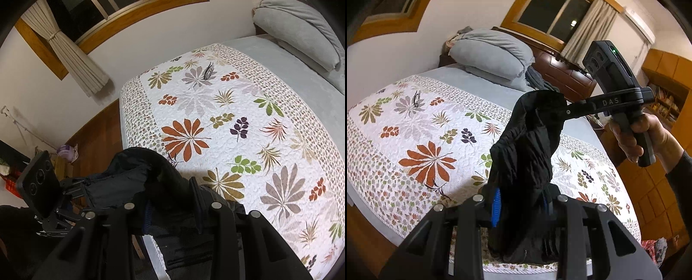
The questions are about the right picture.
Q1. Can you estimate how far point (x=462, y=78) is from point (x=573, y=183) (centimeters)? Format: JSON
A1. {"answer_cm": 103.3}

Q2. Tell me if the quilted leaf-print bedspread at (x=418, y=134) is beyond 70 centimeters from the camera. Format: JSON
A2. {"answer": false}

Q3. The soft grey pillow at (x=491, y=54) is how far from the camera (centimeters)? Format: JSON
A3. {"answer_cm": 92.6}

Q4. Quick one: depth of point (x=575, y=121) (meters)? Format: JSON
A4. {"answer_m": 1.279}

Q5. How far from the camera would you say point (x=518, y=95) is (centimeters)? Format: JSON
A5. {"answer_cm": 110.6}

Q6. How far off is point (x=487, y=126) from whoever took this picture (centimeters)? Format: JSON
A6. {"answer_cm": 61.8}

